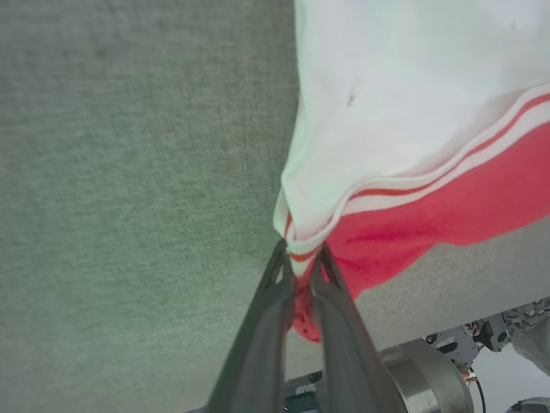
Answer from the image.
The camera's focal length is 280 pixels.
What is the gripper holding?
It is pinching the corner of a piece of fabric.

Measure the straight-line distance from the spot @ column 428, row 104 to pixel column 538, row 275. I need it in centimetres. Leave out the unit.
19.7

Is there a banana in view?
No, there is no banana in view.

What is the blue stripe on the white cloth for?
The stripe is red, not blue.

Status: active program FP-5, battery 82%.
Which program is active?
The active program is FP-5.

